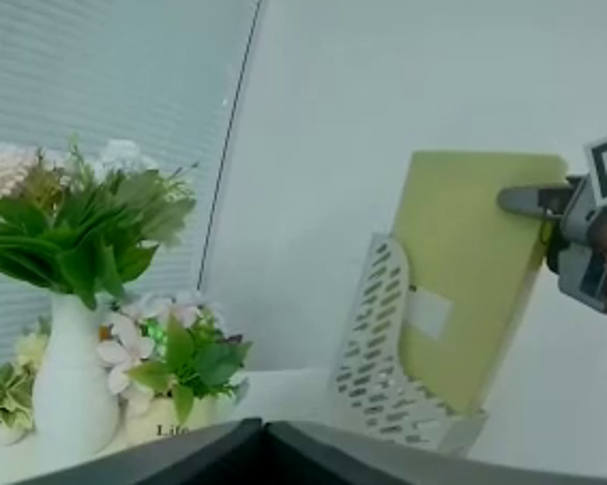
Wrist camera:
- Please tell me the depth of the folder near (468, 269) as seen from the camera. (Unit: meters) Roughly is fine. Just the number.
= 0.40
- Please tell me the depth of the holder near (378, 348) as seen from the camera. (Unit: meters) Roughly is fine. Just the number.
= 0.48
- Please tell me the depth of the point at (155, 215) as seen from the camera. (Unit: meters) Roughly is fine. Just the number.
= 0.32
